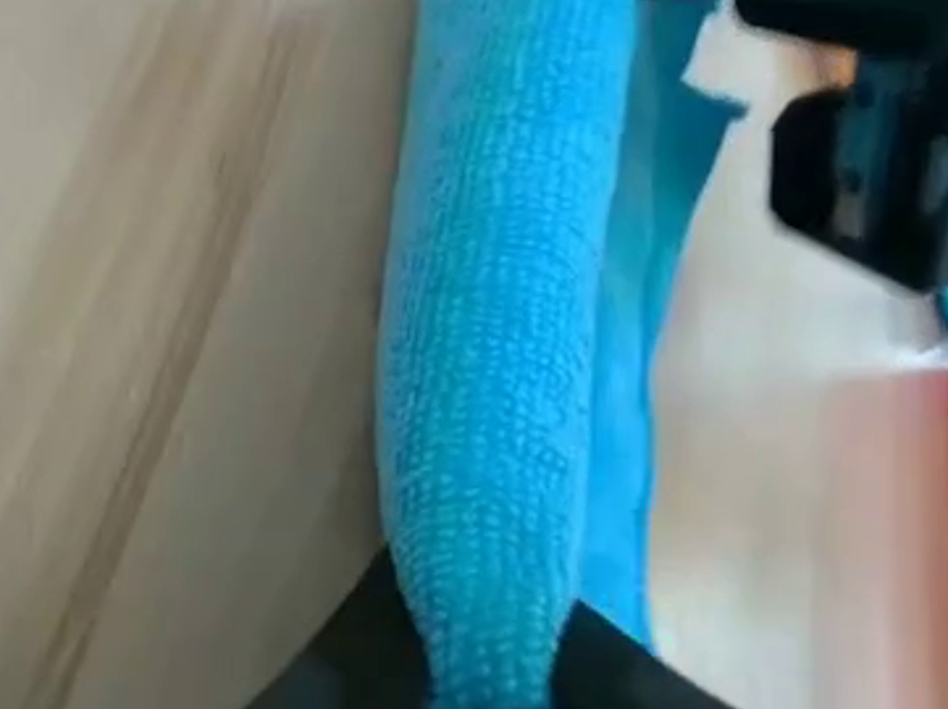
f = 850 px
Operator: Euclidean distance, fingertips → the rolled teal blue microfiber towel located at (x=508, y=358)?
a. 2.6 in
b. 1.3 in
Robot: b
